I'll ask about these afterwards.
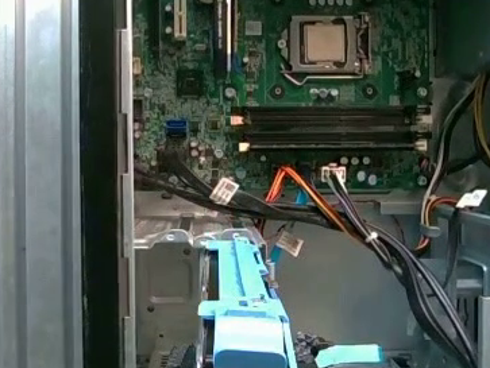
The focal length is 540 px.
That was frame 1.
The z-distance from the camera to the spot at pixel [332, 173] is 0.413 m.
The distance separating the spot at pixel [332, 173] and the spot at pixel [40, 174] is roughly 0.238 m.
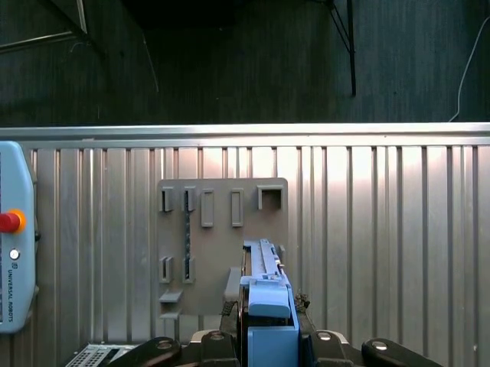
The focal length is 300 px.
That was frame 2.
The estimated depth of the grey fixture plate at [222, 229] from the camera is 0.476 m.
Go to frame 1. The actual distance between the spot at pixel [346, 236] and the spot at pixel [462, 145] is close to 0.122 m.
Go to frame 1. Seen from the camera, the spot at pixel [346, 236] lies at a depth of 0.462 m.
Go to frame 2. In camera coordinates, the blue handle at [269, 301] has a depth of 0.127 m.
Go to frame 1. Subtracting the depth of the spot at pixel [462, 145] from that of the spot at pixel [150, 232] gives -0.116 m.
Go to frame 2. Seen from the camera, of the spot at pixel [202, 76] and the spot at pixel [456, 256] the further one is the spot at pixel [202, 76].
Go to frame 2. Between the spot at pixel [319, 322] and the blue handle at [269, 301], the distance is 0.408 m.
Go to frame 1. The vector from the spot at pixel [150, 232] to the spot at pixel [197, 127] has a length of 0.119 m.
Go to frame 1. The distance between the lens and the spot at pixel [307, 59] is 0.426 m.
